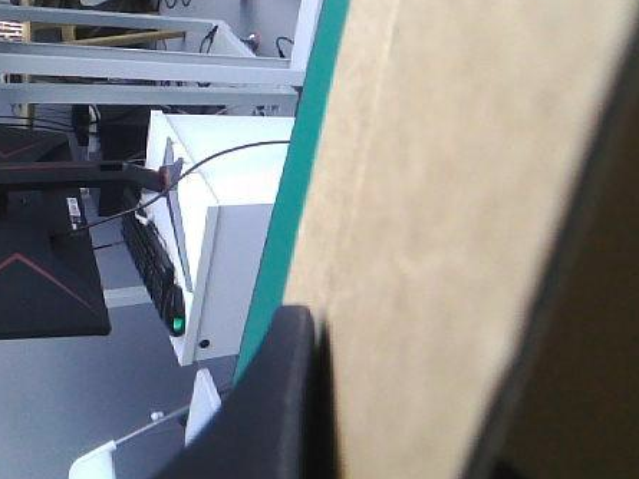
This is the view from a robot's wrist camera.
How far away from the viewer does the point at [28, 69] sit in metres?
around 1.78 m
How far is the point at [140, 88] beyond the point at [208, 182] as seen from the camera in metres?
around 0.43 m
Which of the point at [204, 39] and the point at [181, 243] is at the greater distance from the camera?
the point at [204, 39]
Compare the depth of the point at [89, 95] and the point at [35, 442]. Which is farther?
the point at [35, 442]
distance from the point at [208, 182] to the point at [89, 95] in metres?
around 0.61 m
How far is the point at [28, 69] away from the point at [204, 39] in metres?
around 1.00 m
